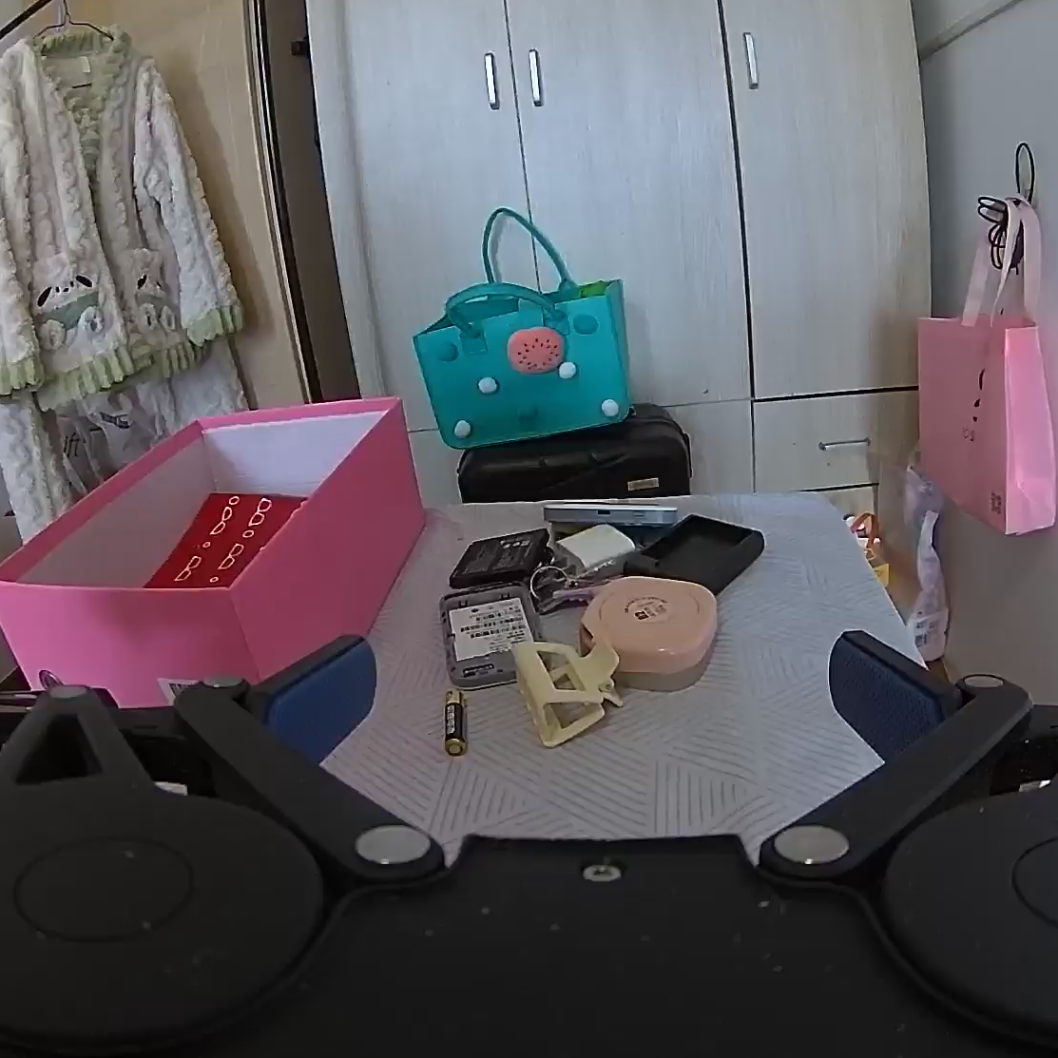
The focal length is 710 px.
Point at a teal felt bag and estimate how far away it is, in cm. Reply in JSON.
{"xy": [516, 360], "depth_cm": 102.6}
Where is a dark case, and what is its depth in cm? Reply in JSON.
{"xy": [638, 454], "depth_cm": 107.0}
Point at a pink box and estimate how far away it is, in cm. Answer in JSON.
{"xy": [73, 605], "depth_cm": 28.6}
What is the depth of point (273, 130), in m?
1.20
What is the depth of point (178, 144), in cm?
103.5
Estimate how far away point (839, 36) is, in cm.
101.9
